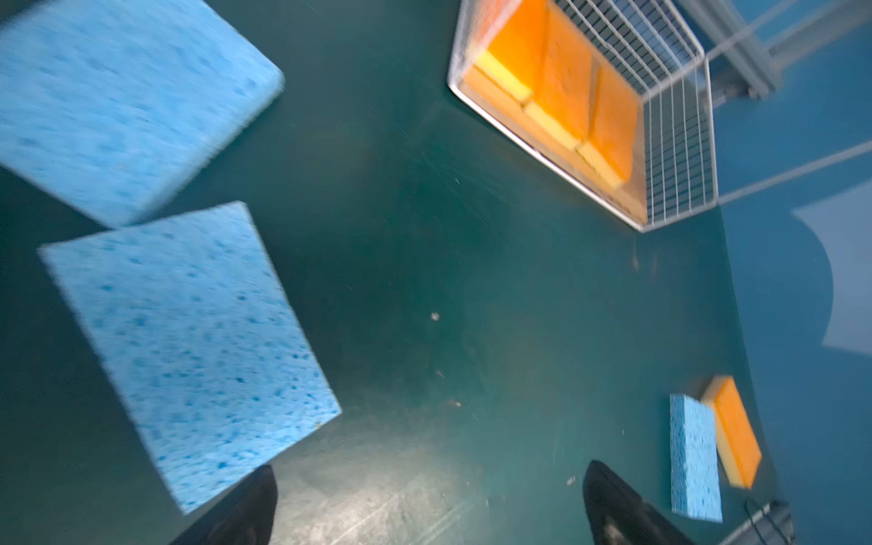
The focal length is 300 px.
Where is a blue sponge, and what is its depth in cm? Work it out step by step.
Pixel: (189, 339)
Opposite edges: (139, 225), (267, 460)
Apparent span = √((267 − 139)² + (460 − 225)²) = 268 px
Actual span ≈ 11.8 cm
Depth = focal length × actual span ÷ apparent span = 300 × 11.8 ÷ 268 = 13.2 cm
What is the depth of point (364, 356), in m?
0.191
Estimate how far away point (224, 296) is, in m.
0.149
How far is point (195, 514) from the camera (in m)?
0.143
